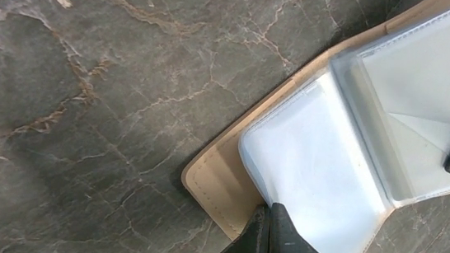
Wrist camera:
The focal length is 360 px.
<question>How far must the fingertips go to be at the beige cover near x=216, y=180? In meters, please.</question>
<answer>0.027</answer>
